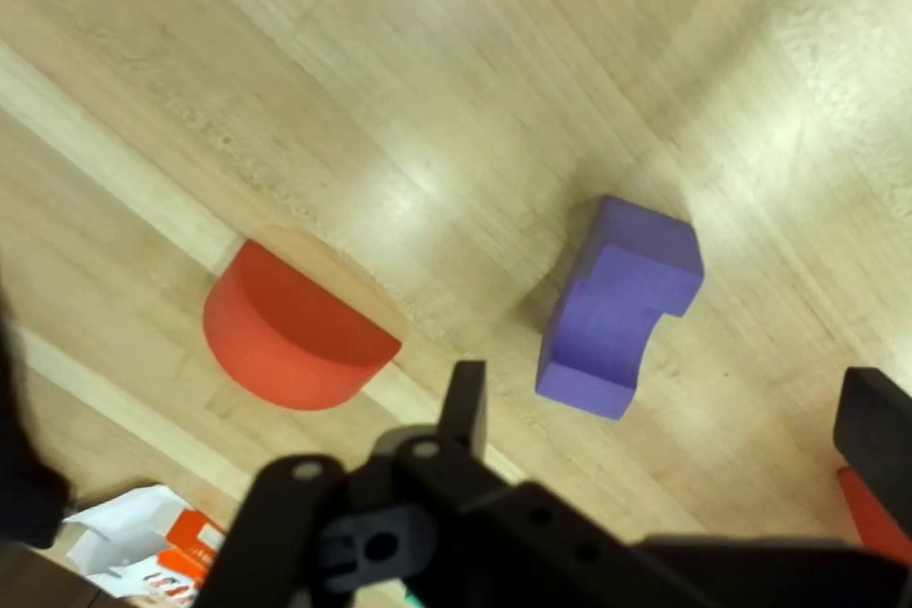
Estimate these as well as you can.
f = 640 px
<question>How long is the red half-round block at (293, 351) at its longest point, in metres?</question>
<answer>0.074 m, roughly.</answer>
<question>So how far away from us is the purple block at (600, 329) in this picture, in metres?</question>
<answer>Looks like 0.243 m.</answer>
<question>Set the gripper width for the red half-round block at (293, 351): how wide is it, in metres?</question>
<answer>Something like 0.052 m.</answer>
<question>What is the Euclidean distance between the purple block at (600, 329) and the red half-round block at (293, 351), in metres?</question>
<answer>0.121 m or so.</answer>
